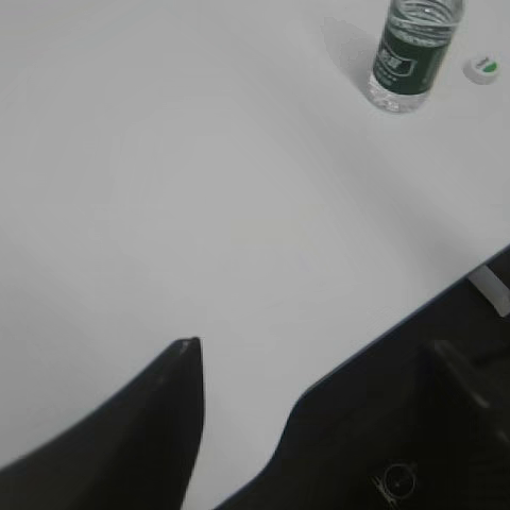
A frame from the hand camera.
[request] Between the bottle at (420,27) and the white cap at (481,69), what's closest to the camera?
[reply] the bottle
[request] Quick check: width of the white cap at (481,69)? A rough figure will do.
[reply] 3 cm
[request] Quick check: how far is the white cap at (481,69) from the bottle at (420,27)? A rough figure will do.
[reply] 12 cm
